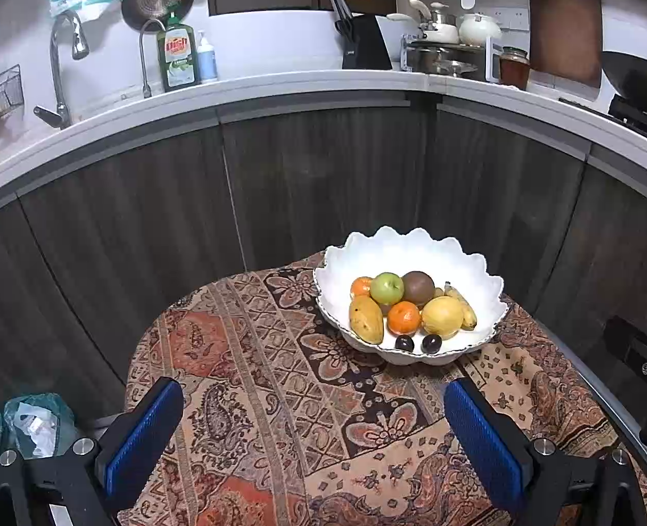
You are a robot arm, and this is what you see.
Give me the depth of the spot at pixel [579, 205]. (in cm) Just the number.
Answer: 37.0
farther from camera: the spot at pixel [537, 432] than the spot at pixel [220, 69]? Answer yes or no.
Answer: No.
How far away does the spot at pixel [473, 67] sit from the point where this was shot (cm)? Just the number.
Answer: 79.8
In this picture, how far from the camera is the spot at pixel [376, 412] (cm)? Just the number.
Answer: 34.1
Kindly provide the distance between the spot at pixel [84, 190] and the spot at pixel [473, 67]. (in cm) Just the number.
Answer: 108.7
